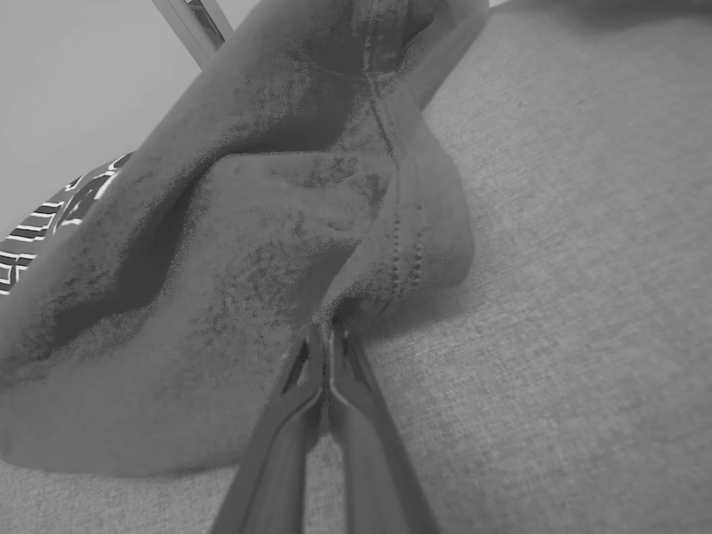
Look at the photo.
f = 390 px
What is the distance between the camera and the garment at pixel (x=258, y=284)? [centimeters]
Around 11.2 cm.
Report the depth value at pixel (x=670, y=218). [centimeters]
Around 10.5 cm.
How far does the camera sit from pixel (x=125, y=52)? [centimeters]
Around 53.9 cm.
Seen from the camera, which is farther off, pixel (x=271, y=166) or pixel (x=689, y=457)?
Pixel (x=271, y=166).
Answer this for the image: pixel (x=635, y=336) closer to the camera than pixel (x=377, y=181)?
Yes.
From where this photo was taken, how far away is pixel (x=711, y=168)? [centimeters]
Around 10.9 cm.
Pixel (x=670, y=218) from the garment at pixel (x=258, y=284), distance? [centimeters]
Around 11.0 cm.
